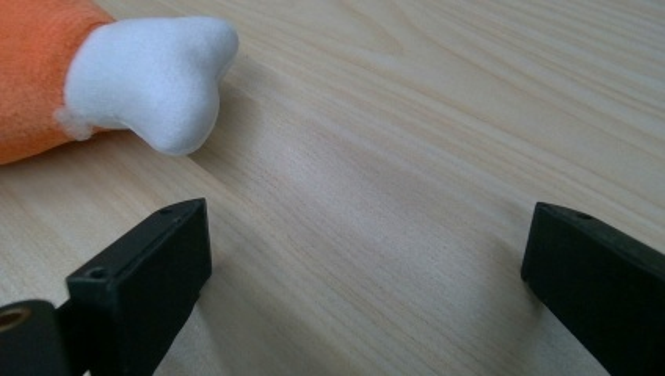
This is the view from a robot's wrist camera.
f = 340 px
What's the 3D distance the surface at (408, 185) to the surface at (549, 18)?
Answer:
110 mm.
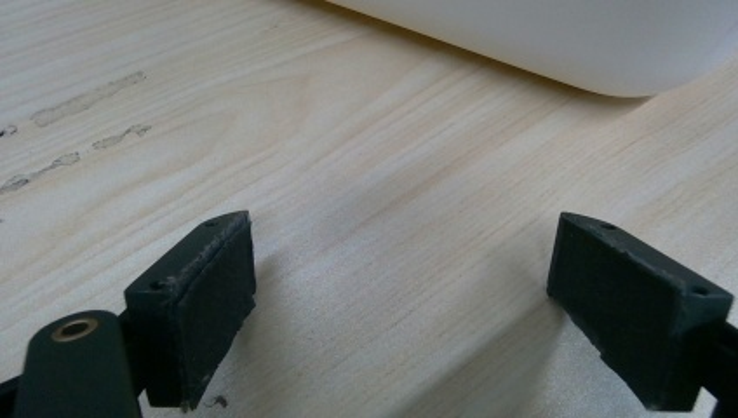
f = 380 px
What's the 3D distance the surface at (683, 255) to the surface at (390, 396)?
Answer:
97 mm.
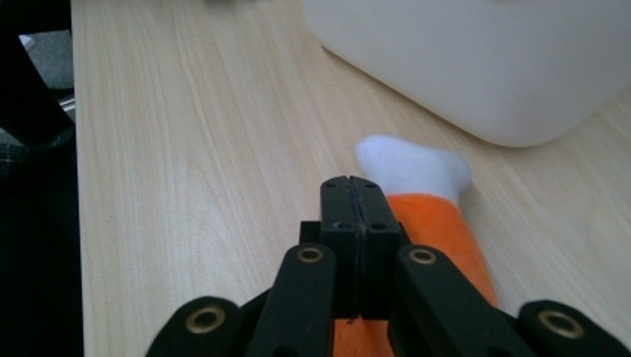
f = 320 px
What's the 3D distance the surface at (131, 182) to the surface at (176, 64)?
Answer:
89 mm.
